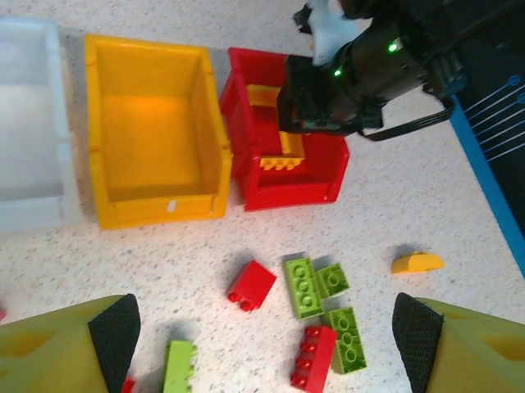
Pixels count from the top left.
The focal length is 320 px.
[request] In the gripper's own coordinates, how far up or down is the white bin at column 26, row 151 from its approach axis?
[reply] 1.2 inches down
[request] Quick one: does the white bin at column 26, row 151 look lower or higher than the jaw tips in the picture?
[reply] higher
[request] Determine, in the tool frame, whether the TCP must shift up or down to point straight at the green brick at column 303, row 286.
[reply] down
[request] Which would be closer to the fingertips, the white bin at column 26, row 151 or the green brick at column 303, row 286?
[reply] green brick
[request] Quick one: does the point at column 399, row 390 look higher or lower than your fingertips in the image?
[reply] lower
